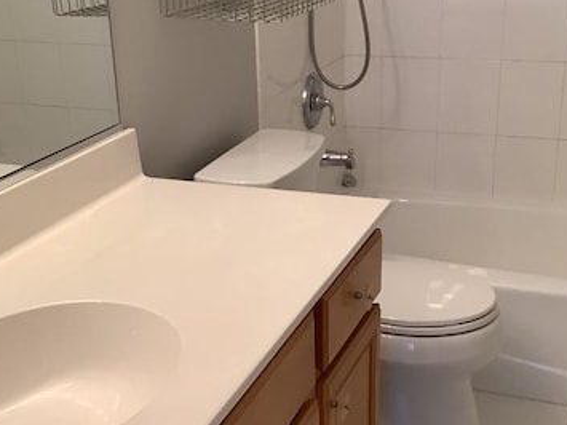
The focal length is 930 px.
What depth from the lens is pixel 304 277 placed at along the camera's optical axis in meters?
1.35

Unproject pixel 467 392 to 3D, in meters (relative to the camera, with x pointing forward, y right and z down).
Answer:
(2.22, 0.44, 0.43)

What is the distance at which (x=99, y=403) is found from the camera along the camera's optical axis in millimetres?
1259

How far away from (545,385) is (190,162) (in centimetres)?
119

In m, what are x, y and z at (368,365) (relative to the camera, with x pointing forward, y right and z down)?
(1.72, 0.16, 0.28)

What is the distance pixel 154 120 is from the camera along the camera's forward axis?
6.34 feet

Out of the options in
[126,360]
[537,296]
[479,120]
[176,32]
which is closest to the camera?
[126,360]

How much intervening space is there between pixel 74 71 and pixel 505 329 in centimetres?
143

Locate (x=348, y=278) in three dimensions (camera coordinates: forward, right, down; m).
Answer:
(1.51, 0.11, 0.11)

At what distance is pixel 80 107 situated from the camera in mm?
1718

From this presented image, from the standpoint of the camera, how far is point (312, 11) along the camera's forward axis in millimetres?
2654

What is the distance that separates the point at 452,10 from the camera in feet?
9.65

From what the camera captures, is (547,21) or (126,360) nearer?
(126,360)

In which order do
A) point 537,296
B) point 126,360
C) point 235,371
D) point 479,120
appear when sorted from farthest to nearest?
point 479,120 > point 537,296 > point 126,360 > point 235,371

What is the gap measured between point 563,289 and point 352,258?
1.18m

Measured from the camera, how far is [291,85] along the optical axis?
2.65 m

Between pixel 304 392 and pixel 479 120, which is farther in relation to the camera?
pixel 479 120

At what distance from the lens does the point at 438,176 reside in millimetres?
3143

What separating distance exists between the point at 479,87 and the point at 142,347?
6.52 ft

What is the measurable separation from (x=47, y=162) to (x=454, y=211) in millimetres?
1769

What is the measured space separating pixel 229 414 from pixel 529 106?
212 centimetres

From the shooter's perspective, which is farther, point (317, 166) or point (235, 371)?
point (317, 166)

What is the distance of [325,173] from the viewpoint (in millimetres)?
3041
